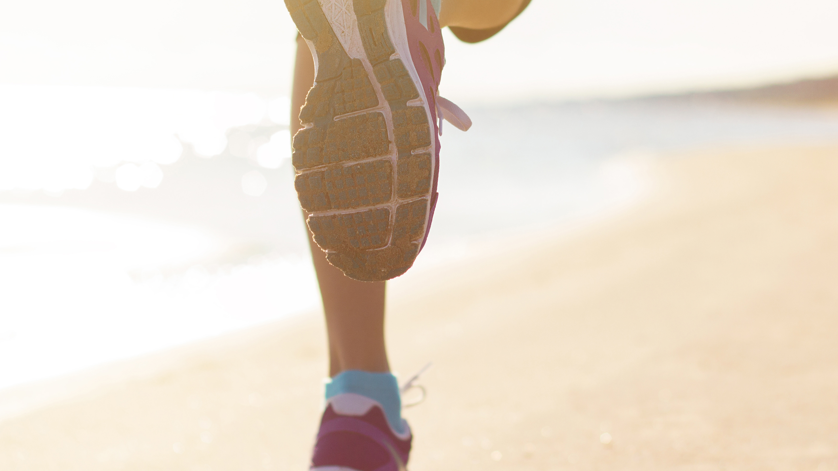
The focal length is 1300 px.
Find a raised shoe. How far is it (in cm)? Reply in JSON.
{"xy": [364, 83], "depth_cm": 92.0}
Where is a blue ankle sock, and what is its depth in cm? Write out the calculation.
Location: (372, 391)
Endpoints: (338, 374), (405, 422)
Size in pixels = √((405 − 338)² + (422 − 374)²) = 82 px
True size ≈ 7.0 cm
Distance from the camera = focal length × true size / size in pixels = 1300 × 7.0 / 82 = 111.0 cm
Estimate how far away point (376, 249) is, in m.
0.911
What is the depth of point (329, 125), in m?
0.912
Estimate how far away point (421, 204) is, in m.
0.924
